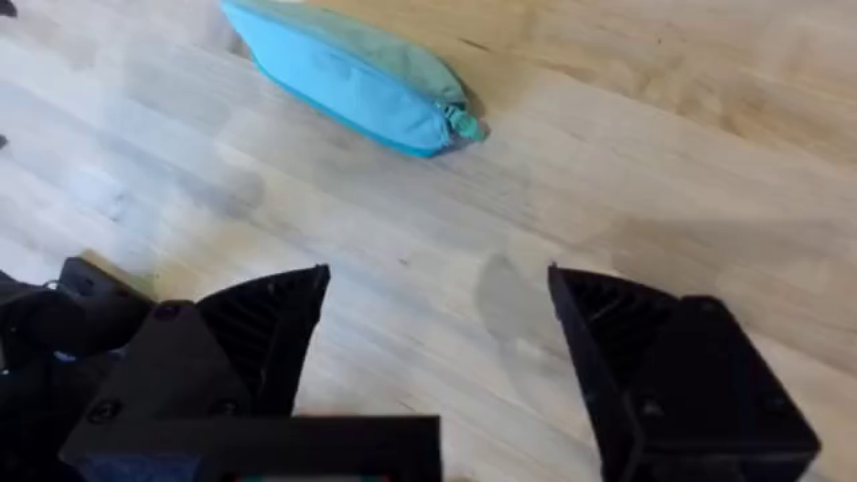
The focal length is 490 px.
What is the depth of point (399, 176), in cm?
46.7
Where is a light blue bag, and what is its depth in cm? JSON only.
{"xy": [370, 78], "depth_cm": 38.6}
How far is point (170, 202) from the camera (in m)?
0.542
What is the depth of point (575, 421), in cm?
42.4
